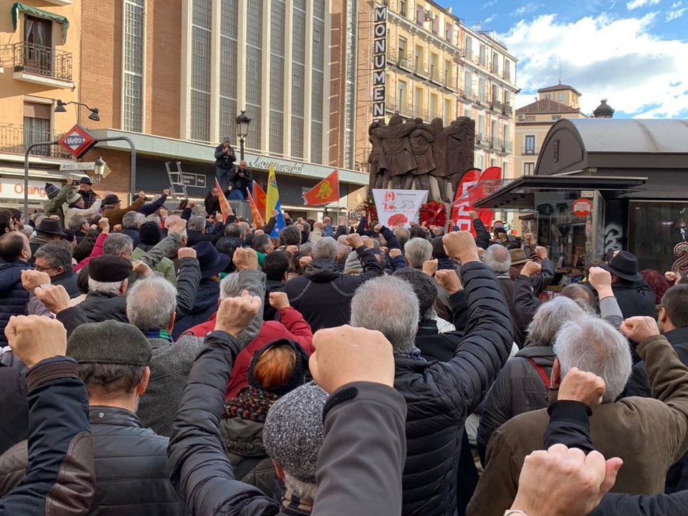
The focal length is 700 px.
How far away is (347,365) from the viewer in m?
1.41

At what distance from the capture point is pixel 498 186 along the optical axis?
14243mm

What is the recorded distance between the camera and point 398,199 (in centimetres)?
1422

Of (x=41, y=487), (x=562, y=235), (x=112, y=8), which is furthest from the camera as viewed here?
(x=112, y=8)

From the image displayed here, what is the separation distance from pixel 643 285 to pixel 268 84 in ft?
96.7

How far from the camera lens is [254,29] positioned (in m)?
32.4

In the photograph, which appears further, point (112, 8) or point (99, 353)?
point (112, 8)

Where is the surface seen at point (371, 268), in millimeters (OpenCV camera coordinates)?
(235, 89, 5982)

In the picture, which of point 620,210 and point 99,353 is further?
point 620,210

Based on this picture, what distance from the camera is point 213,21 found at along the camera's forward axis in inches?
1179

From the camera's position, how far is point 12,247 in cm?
515

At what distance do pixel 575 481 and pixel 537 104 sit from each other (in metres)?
76.0

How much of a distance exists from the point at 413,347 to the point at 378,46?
38854 mm

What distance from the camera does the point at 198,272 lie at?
5.01 meters

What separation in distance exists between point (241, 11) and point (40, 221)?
87.3ft

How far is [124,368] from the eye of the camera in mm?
2432

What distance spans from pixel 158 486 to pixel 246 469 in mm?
613

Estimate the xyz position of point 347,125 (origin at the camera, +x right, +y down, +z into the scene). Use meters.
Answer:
(0.22, -7.37, 39.06)

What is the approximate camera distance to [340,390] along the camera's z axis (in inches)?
54.4

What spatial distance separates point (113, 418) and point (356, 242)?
4486mm

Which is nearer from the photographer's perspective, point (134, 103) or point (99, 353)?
point (99, 353)

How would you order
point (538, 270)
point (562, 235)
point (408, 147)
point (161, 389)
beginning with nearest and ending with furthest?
point (161, 389), point (538, 270), point (562, 235), point (408, 147)

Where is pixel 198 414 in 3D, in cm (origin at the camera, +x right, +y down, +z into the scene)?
(-45, 48, 215)
